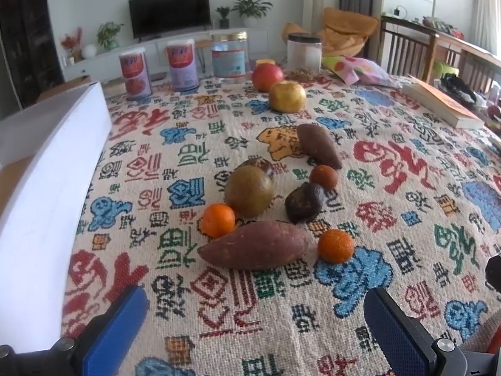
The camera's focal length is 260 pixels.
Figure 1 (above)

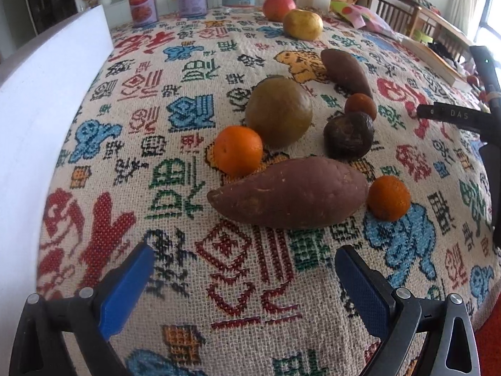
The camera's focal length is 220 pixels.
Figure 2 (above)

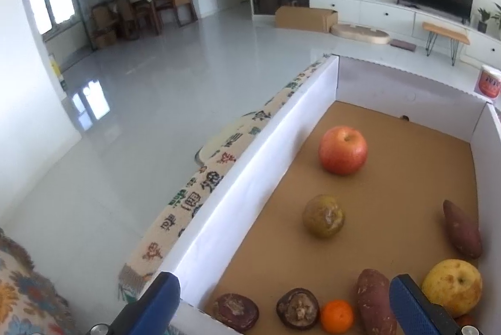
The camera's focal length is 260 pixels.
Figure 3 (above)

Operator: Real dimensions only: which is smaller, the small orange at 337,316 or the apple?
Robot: the small orange
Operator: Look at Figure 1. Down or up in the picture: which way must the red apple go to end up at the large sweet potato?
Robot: down
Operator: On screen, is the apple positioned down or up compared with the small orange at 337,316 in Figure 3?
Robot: up
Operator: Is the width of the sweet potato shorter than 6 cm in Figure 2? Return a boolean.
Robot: true
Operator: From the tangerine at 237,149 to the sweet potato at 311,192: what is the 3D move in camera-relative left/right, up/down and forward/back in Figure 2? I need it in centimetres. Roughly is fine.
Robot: right: 4 cm, down: 2 cm, back: 2 cm
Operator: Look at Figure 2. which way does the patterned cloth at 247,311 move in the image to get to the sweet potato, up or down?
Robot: up
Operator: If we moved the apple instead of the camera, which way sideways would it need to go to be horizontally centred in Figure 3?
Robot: left
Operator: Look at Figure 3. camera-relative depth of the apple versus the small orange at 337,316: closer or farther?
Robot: farther
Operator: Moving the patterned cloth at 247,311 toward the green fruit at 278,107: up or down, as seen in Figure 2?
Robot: up
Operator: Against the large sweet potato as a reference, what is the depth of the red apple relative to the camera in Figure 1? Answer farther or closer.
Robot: farther
